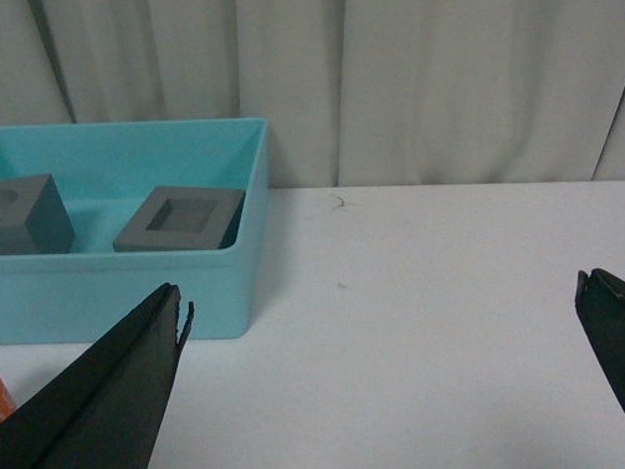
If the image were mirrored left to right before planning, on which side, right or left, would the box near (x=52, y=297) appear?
Right.
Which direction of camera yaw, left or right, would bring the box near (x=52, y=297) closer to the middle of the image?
Left.
